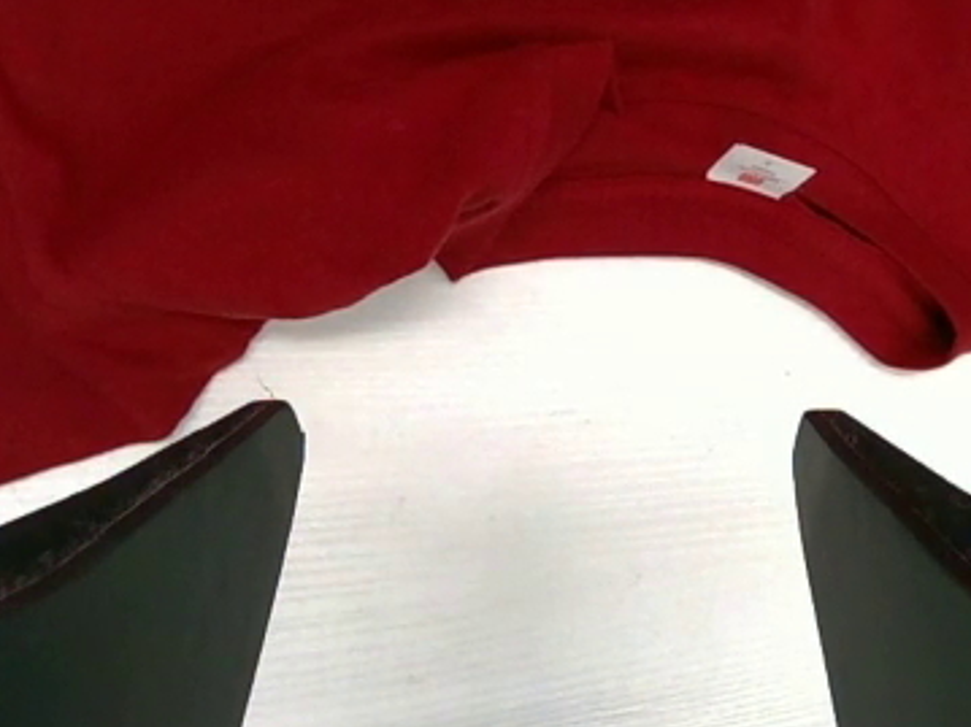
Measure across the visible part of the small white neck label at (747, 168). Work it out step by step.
Physical size ≈ 2.7 cm
Edges: (717, 159), (802, 184)
Apparent size = sqrt((802 - 717)^2 + (184 - 159)^2) = 89 px
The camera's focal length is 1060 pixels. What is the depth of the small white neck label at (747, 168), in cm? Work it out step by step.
Depth = focal length * physical size / apparent size = 1060 * 2.7 / 89 = 32.2 cm
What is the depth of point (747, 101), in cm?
32.1
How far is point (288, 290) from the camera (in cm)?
25.6
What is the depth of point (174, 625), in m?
0.108
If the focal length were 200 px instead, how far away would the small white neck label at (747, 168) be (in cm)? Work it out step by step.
Depth = focal length * physical size / apparent size = 200 * 2.7 / 89 = 6.1 cm
